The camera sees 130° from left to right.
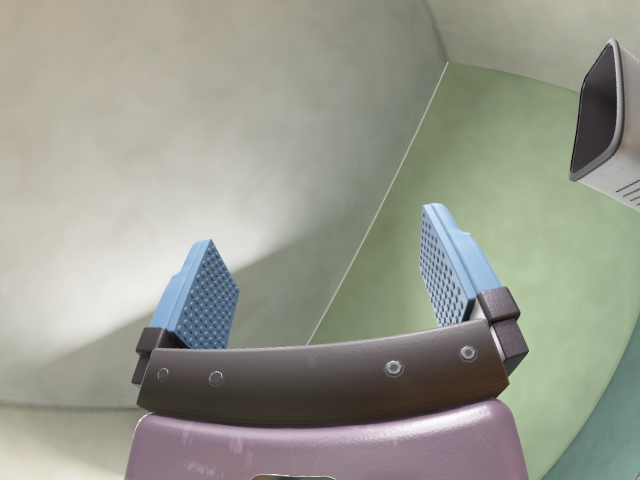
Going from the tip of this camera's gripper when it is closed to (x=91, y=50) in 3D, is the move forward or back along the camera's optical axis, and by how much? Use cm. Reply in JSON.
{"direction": "forward", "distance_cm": 60.6}

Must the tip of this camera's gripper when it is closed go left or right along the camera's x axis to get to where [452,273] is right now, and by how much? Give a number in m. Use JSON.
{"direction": "right", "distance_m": 0.044}

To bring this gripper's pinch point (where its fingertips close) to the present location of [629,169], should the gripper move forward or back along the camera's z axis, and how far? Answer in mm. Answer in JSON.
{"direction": "forward", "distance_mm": 143}

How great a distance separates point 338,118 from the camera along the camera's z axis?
2.020m

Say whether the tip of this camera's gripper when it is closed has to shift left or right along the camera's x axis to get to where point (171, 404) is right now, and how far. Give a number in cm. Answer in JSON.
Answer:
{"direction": "left", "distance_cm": 3.8}

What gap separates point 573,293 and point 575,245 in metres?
0.439

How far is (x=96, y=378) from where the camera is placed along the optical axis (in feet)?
4.256

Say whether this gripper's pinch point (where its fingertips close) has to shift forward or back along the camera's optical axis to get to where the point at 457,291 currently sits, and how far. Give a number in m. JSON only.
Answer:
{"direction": "back", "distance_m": 0.050}

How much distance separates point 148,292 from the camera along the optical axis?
4.752ft

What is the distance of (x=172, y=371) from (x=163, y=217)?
1540 mm

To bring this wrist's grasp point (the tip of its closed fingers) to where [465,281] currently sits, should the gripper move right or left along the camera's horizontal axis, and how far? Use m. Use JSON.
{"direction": "right", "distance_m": 0.045}

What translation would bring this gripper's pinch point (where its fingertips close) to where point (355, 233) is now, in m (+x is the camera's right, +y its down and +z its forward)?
(0.360, -0.072, 2.719)

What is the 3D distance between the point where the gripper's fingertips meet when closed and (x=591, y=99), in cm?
85.0

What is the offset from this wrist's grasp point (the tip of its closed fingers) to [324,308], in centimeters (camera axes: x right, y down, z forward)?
(4.9, 73.8, 288.1)

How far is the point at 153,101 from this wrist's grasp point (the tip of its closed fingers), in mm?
1402

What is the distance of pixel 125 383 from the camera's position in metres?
1.486

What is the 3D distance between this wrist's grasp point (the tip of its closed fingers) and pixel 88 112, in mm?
1382

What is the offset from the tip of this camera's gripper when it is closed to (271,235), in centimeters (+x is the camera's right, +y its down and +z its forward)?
(-35.0, -3.9, 189.1)

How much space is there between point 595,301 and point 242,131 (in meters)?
3.120

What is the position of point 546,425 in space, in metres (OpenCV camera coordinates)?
(2.024, 1.658, 1.555)
